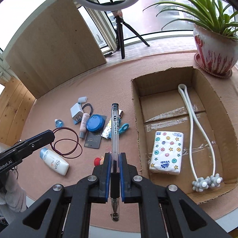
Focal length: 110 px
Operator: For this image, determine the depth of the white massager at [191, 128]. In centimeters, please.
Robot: The depth is 18.8 centimeters.
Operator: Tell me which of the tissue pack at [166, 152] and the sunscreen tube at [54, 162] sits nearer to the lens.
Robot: The tissue pack is closer to the camera.
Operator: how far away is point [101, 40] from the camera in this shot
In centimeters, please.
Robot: It's about 49.8 centimeters away.
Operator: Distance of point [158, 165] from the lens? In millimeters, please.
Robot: Approximately 165 millimeters.
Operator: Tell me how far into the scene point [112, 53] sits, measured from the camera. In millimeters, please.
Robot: 481 millimeters.
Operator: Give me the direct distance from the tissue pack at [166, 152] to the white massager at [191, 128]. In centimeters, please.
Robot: Looks like 7.5 centimeters.
